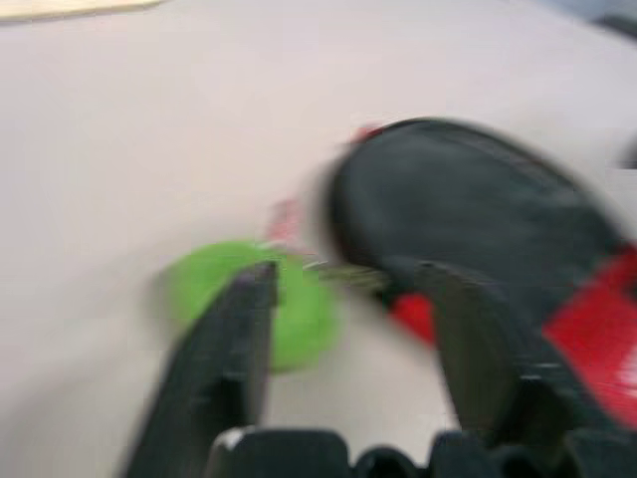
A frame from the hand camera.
Based on this photo, what's the distance between the surface at [448, 176] and the surface at [546, 248]? No need to be exact. -> I'd say 3 inches.
How far into the scene is the surface at [394, 339], counting from the camera? No need to be exact. -> The surface at [394, 339] sits about 7 inches away.
how far apart the surface at [542, 256] and the surface at [394, 339]
No need to be exact. -> The distance is about 5 inches.
